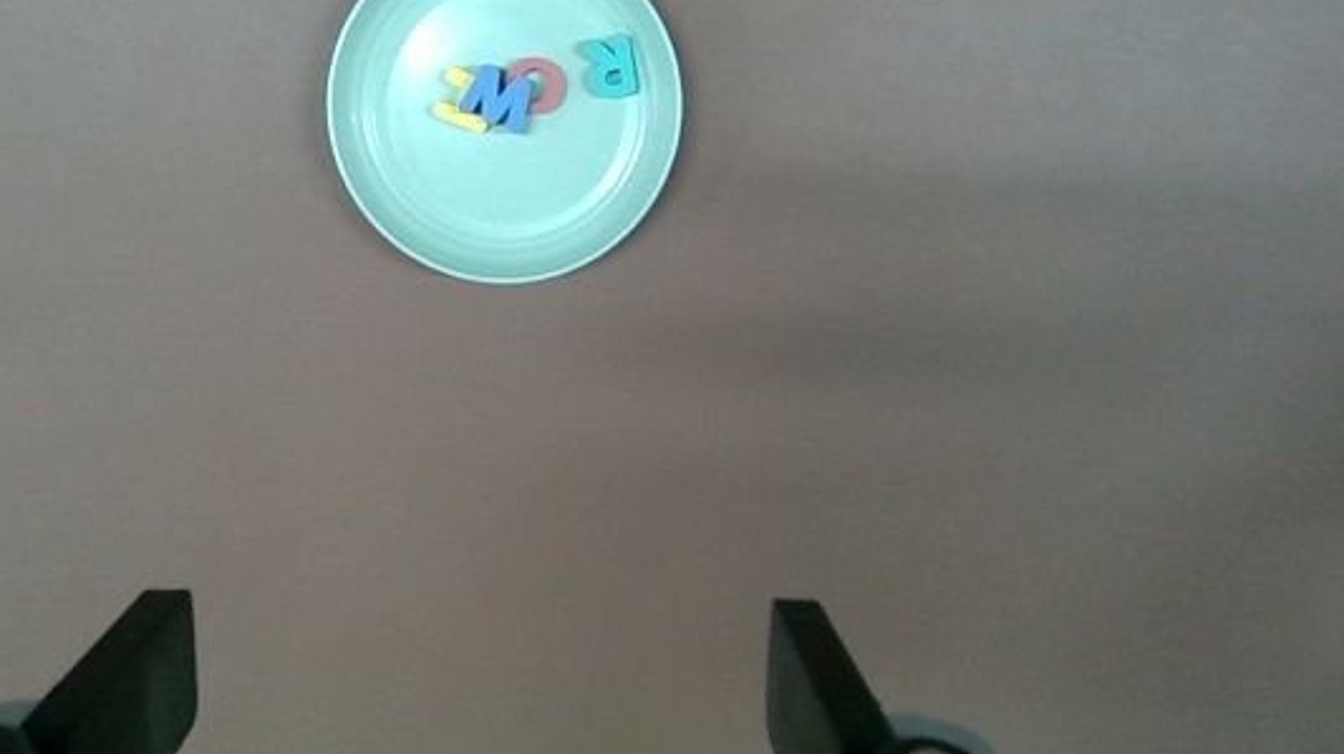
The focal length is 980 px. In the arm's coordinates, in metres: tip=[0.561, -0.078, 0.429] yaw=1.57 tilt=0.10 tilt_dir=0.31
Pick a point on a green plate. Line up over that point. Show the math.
Green plate: at (392, 157)
Going straight down, the gripper lands at: (505, 255)
Offset right in the image ~ -0.064 m
Offset up in the image ~ 0.058 m
Image right, in the arm's axes = (cos(yaw), sin(yaw)) = (cos(1.57), sin(1.57)) = (0.001, 1.000)
Image up, in the arm's axes = (-sin(yaw), cos(yaw)) = (-1.000, 0.001)
Move = offset right * image right + offset up * image up = -0.064 * (0.001, 1.000) + 0.058 * (-1.000, 0.001) = (-0.058, -0.064) m
Target = tip + move = (0.561, -0.078) + (-0.058, -0.064) = (0.503, -0.142) m
Length of the move = sqrt((-0.058)**2 + (-0.064)**2) = 0.086 m
Already lined up (within 0.02 m)? 0.086 >= 0.02, so no
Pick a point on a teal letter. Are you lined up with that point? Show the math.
Teal letter: at (608, 69)
Going straight down, the gripper lands at: (505, 255)
Offset right in the image ~ 0.063 m
Offset up in the image ~ 0.106 m
Image right, in the arm's axes = (cos(yaw), sin(yaw)) = (cos(1.57), sin(1.57)) = (0.001, 1.000)
Image up, in the arm's axes = (-sin(yaw), cos(yaw)) = (-1.000, 0.001)
Move = offset right * image right + offset up * image up = 0.063 * (0.001, 1.000) + 0.106 * (-1.000, 0.001) = (-0.106, 0.063) m
Target = tip + move = (0.561, -0.078) + (-0.106, 0.063) = (0.455, -0.015) m
Length of the move = sqrt((-0.106)**2 + 0.063**2) = 0.123 m
Lined up (within 0.02 m)? 0.123 >= 0.02, so no
